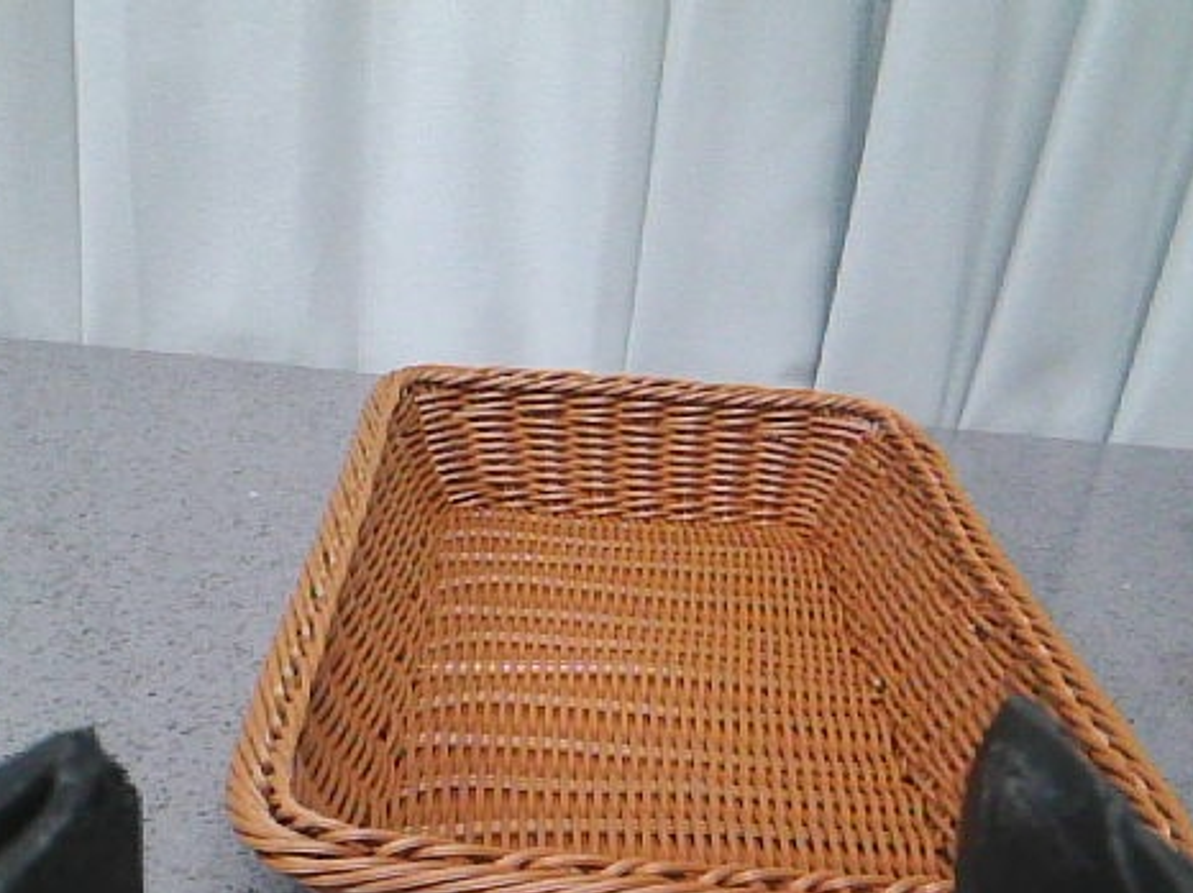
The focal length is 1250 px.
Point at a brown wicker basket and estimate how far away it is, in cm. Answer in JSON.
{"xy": [641, 666], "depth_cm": 47.0}
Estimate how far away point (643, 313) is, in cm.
73.5
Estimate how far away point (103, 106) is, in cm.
67.0
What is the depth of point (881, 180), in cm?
69.4
